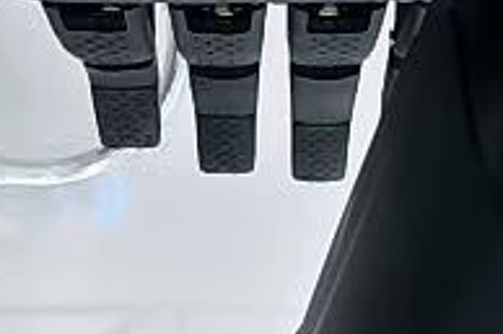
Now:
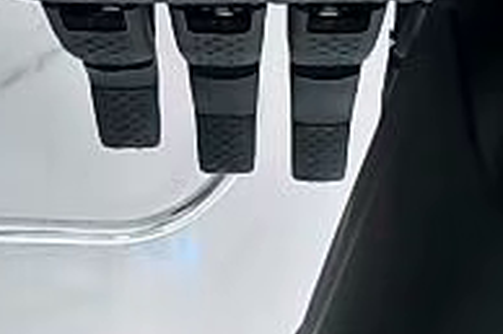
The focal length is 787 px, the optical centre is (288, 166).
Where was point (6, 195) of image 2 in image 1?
out of view
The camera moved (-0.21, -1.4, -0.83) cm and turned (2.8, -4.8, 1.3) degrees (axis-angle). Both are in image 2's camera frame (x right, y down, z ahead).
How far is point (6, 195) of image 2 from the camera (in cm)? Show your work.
In image 1: out of view, so can't triangulate
Depth by eye ≈ 65.7 cm
